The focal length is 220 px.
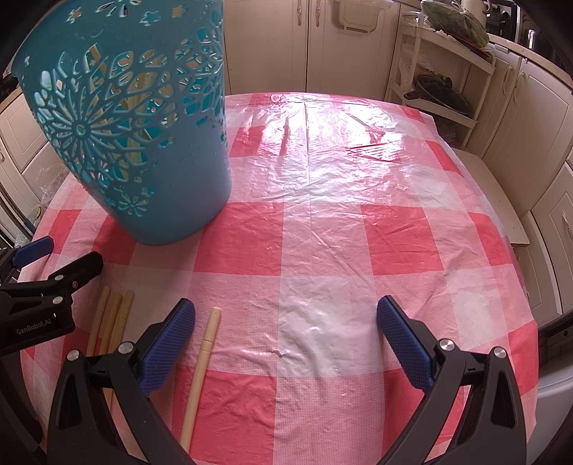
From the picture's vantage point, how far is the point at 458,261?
0.404ft

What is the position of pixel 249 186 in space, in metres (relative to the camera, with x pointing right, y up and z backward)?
(-0.029, 0.041, -0.164)

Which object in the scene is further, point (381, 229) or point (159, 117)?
point (381, 229)

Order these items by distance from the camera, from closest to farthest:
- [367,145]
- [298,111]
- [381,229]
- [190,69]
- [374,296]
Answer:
[190,69]
[374,296]
[381,229]
[367,145]
[298,111]

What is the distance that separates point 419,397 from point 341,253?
0.100m

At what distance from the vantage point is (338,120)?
0.224 m

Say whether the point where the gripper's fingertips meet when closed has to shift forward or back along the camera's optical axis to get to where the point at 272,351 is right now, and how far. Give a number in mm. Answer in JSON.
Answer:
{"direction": "back", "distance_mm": 28}

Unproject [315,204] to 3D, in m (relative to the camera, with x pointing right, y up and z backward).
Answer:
(0.020, 0.025, -0.153)

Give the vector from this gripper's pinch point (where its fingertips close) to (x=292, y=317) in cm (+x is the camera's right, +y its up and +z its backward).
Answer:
(0.2, -0.5, 1.9)

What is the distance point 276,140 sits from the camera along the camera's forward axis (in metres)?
0.199

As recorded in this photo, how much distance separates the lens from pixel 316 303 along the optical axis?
0.115 meters

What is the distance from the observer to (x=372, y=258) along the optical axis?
12.9cm

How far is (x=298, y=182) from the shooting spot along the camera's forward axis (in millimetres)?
166

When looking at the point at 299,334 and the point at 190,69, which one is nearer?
the point at 190,69

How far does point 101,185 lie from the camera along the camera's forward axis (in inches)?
3.15

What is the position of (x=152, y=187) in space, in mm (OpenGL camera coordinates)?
(-69, 27, -95)

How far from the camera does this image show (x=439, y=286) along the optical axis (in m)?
0.115

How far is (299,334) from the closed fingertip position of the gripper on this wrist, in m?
0.027

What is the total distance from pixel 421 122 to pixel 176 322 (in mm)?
354

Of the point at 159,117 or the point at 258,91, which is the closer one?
the point at 159,117

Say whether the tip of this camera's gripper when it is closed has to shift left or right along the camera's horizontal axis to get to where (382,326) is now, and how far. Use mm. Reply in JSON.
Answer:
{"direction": "right", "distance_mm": 48}

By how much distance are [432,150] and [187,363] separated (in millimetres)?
301

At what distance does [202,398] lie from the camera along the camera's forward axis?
0.085 metres

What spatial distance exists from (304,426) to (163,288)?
0.369 feet

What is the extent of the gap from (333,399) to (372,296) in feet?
0.200

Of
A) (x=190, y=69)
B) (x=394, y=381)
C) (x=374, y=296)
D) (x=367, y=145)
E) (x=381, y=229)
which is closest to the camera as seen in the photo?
(x=190, y=69)

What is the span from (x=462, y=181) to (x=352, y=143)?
0.426 feet
